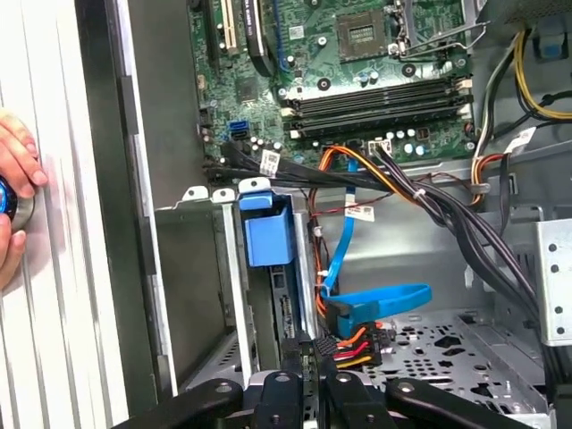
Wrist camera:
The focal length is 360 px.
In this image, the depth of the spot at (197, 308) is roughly 28.8 centimetres.
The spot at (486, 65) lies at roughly 31.3 centimetres from the camera.
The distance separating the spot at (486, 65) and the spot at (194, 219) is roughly 29.3 centimetres.
